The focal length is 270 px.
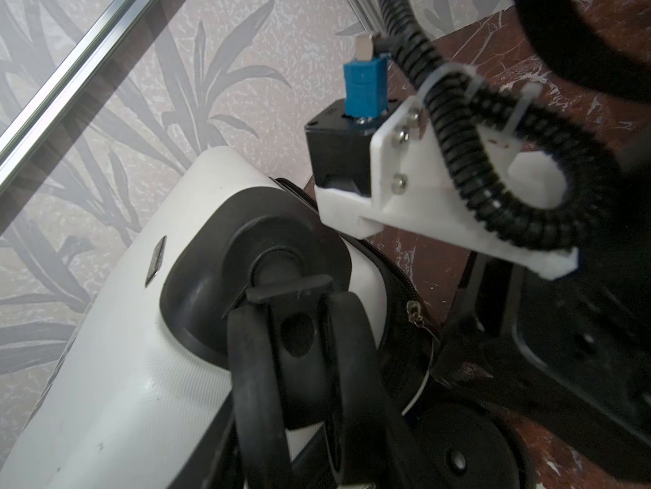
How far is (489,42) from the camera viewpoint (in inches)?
16.44

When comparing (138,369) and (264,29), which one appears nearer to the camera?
(138,369)

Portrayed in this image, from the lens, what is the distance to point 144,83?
0.442 m

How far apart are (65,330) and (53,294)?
0.206ft

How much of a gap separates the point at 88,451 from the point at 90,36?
50.1cm

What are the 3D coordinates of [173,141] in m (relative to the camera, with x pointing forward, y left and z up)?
(0.480, 0.275, 0.173)

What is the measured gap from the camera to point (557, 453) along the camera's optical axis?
0.173 metres

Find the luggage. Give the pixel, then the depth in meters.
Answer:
(125, 401), 0.106 meters

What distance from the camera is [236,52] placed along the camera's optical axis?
511 millimetres

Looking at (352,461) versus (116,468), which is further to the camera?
(116,468)

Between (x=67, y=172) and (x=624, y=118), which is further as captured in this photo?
(x=67, y=172)

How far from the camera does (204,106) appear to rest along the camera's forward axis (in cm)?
49.8

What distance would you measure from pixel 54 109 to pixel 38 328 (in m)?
0.321

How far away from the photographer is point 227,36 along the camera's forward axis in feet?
1.631

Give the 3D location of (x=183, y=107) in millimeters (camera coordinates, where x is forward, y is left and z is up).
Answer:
(479, 256, 229)

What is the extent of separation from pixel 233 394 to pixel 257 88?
59.3 centimetres

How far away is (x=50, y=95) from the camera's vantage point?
0.358 m

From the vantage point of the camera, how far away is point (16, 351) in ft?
1.346
